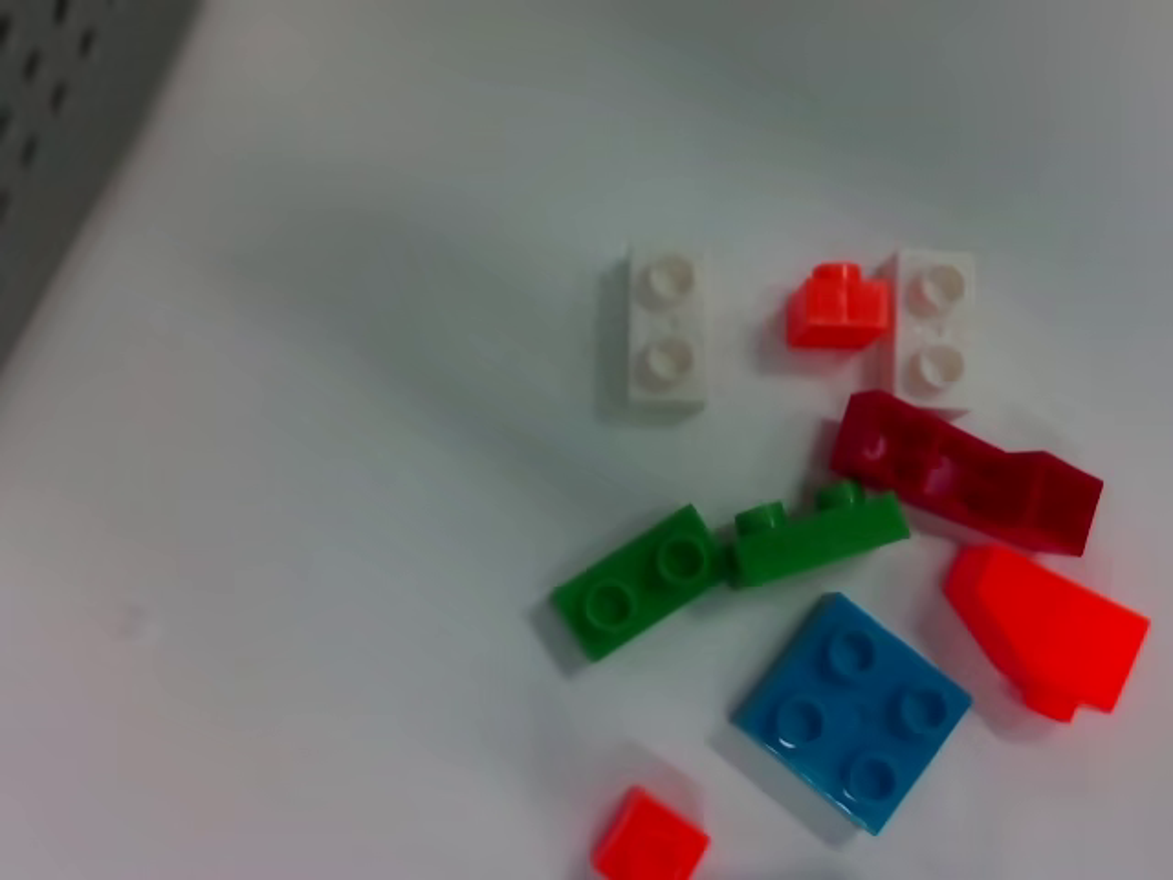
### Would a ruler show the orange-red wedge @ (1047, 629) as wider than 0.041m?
No.

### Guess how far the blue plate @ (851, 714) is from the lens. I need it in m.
About 0.201m.

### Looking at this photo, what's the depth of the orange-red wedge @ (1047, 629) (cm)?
About 20.1cm.

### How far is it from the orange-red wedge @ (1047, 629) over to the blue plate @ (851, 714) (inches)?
About 1.5in.

